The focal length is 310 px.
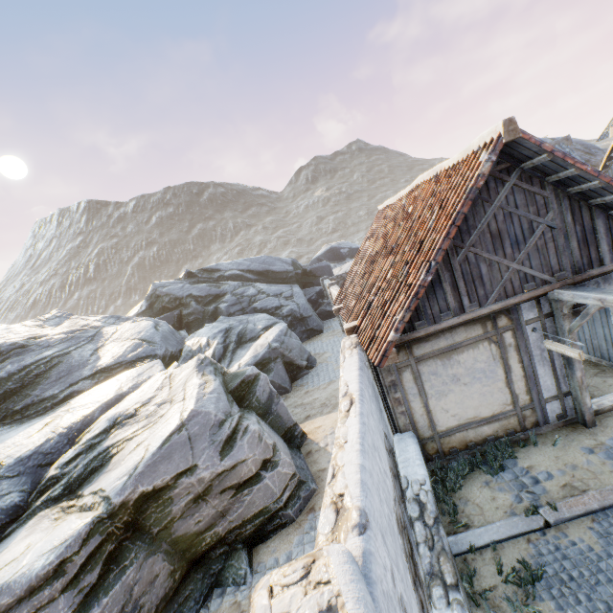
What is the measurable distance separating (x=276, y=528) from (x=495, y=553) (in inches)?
158

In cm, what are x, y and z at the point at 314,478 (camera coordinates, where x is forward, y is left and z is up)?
(755, -20, -424)

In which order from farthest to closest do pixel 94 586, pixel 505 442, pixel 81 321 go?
pixel 81 321 > pixel 505 442 > pixel 94 586

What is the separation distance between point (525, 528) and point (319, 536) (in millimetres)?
4363

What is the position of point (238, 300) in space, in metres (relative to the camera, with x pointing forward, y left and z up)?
(21.52, 4.81, 0.44)

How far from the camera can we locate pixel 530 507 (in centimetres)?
498

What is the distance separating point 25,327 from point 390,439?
18911mm

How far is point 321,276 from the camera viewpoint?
87.8 ft

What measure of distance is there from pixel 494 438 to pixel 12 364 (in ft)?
55.1

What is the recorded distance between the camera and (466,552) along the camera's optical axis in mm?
4766

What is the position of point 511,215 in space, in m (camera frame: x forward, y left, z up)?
(5.57, -3.73, 1.64)

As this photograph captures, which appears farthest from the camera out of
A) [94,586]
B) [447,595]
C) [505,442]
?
[505,442]

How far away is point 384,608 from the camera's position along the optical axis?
6.62 feet

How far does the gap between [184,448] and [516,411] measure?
6.76 metres

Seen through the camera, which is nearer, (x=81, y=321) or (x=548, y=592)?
(x=548, y=592)

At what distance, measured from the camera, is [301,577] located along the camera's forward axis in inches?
75.9

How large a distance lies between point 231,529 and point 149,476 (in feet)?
6.43

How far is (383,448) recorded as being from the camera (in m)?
4.79

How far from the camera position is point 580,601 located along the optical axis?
3.81 metres

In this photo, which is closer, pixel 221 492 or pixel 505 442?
pixel 221 492

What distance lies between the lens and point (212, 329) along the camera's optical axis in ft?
56.5

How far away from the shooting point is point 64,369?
12.8 m

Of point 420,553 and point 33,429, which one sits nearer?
point 420,553
